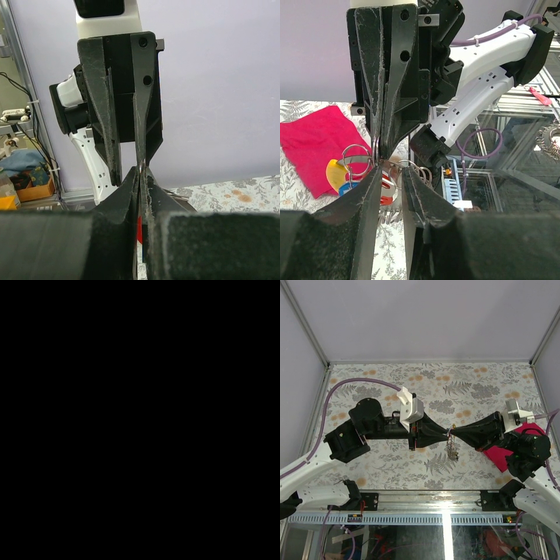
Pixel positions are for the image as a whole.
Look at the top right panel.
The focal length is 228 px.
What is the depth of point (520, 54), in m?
0.41
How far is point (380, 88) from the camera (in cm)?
16.4
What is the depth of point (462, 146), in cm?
68.6
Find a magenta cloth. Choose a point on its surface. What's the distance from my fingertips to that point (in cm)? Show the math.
Where the fingertips would meet: at (389, 171), depth ≈ 14.9 cm
Magenta cloth: at (312, 140), depth ≈ 63.7 cm
Forward = object depth - fingertip depth = 63.7 - 14.9 = 48.8 cm
Right of the fingertips ≈ -22.9 cm
Down from the fingertips ≈ -2.6 cm
Straight-line distance = √(forward² + right² + down²) = √(48.8² + (-22.9)² + (-2.6)²) = 54.0 cm
